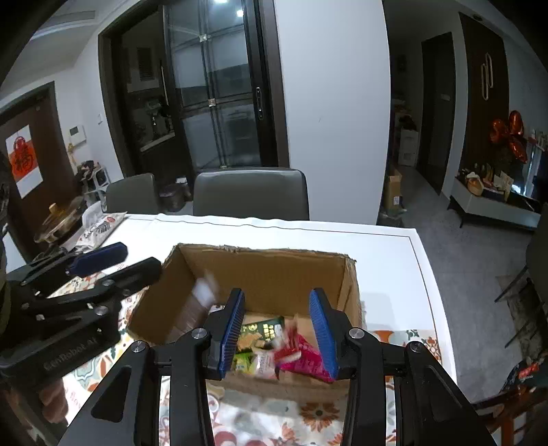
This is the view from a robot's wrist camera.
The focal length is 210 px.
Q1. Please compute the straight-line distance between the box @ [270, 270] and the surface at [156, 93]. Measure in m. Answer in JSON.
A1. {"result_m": 3.230}

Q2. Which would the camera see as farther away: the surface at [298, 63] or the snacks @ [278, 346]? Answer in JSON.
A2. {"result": "surface at [298, 63]"}

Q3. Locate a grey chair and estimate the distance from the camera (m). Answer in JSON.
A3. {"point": [251, 193], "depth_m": 0.611}

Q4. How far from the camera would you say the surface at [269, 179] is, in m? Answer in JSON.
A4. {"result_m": 0.591}

